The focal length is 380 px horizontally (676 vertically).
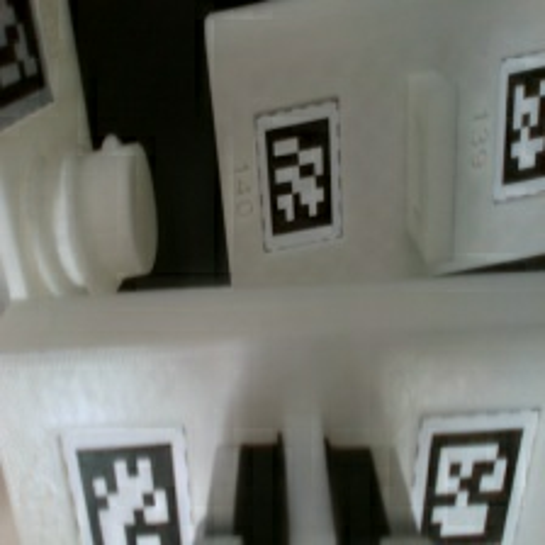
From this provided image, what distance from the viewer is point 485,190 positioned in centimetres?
12.2

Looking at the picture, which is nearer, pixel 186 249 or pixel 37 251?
pixel 37 251

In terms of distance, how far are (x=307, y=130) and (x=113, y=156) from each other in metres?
0.055

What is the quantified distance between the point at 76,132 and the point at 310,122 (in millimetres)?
73

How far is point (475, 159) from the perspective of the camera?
0.394 ft

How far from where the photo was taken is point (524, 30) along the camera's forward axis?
0.369 ft

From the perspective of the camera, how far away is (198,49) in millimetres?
124

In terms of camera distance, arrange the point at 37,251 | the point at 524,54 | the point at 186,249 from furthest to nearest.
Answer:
the point at 186,249 > the point at 524,54 > the point at 37,251

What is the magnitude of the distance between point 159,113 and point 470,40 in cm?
9.7

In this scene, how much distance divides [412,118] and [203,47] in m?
0.066

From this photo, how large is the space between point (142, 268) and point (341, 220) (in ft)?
0.201

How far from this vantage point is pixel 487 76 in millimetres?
115

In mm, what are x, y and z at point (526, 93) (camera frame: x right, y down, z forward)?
(76, -30, 116)

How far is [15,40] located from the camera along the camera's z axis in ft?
0.303

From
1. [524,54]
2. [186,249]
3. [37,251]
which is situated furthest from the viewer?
[186,249]

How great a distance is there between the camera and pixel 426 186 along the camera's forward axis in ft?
0.345

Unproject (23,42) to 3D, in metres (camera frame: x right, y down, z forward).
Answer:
(-0.063, -0.031, 0.095)

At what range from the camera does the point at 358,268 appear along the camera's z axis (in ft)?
0.418

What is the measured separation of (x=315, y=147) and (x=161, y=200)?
0.181 feet

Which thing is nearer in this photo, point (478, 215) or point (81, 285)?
point (81, 285)

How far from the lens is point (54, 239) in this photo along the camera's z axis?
95mm

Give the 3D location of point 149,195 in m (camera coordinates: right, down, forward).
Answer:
(-0.035, -0.011, 0.107)
